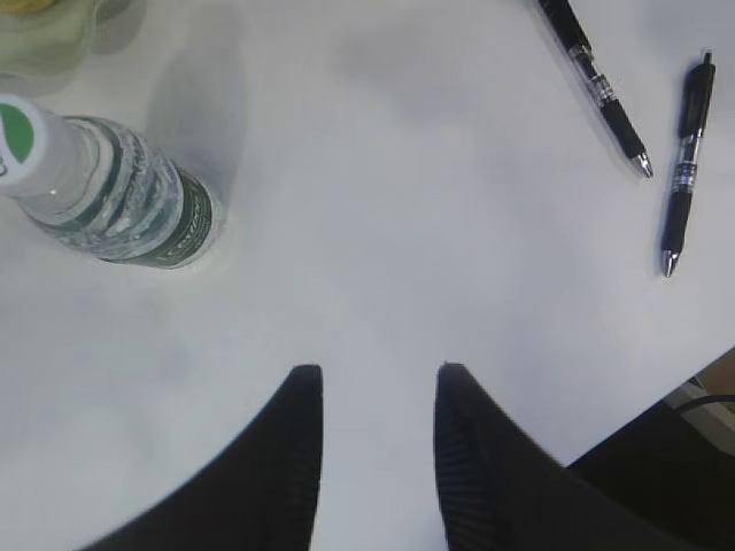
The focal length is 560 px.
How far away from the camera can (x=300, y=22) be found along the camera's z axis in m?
0.37

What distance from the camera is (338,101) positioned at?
14.57 inches

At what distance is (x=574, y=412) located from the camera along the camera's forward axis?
14.05 inches

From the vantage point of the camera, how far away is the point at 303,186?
366 millimetres

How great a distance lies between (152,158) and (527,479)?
22.7 cm

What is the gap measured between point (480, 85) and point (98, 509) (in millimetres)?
358

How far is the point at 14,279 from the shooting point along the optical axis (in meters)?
0.36

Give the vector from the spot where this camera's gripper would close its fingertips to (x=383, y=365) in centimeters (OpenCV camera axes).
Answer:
(0.7, 3.8, 23.7)

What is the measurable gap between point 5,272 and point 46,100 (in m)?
0.11

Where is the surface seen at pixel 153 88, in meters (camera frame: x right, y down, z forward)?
(-0.139, -0.108, 0.369)

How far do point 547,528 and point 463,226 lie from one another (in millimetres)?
307

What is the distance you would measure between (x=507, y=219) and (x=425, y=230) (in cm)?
5.3

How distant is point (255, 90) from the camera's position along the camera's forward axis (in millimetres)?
370

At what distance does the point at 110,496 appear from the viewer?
35.0 cm

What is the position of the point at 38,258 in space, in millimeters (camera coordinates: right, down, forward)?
(-208, 2, 360)

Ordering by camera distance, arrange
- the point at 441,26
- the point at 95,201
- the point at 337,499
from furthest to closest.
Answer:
the point at 441,26 > the point at 337,499 > the point at 95,201

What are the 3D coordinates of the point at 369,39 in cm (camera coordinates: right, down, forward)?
(0.0, -14.2, 37.4)

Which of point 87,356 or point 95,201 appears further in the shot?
point 87,356

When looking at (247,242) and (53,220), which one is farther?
(247,242)

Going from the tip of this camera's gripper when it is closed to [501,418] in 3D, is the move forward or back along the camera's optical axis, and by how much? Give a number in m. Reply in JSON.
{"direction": "back", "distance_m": 0.025}

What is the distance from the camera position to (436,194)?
366 mm

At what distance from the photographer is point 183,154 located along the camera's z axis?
1.202 ft

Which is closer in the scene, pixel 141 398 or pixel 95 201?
pixel 95 201

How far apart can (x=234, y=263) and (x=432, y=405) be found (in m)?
0.15

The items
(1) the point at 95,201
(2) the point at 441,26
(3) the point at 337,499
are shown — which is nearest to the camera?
(1) the point at 95,201

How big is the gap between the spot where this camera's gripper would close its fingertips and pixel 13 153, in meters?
0.15

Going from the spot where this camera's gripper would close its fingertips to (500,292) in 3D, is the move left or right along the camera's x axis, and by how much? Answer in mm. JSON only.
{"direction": "right", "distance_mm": 82}
